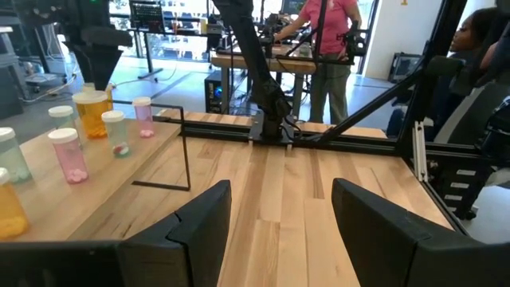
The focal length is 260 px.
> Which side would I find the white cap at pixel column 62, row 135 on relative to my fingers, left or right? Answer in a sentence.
Horizontally, the white cap at pixel column 62, row 135 is offset from the gripper to the left.
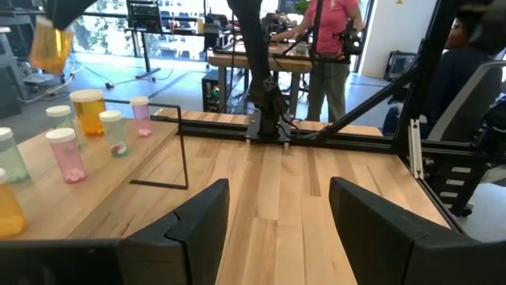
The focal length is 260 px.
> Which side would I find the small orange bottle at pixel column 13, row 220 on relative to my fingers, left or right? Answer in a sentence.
Horizontally, the small orange bottle at pixel column 13, row 220 is offset from the gripper to the left.
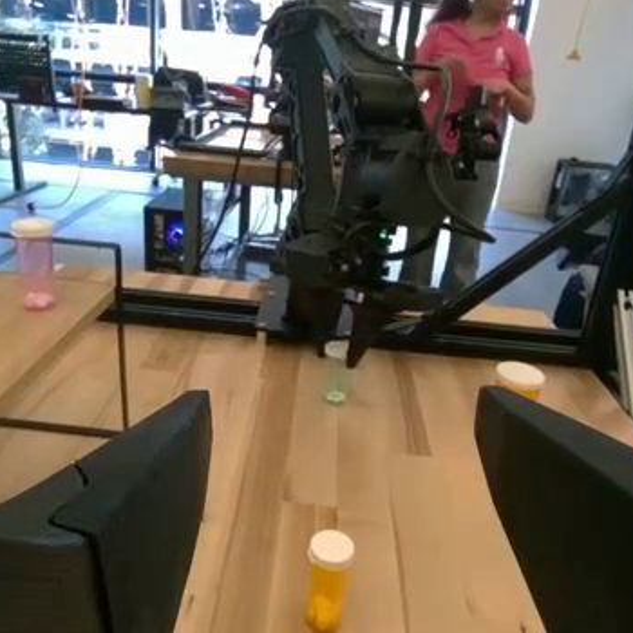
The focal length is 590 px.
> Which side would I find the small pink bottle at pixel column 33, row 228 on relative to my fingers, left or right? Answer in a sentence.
Horizontally, the small pink bottle at pixel column 33, row 228 is offset from the gripper to the left.
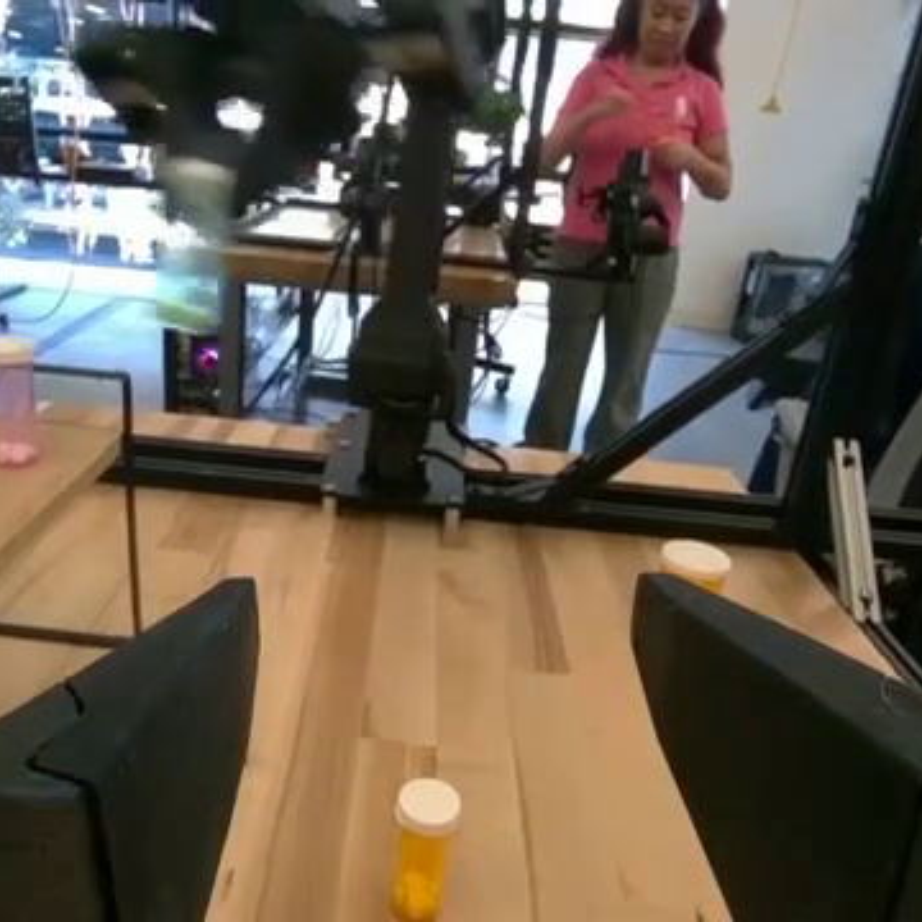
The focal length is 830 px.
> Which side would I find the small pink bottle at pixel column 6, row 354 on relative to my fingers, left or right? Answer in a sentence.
Horizontally, the small pink bottle at pixel column 6, row 354 is offset from the gripper to the left.
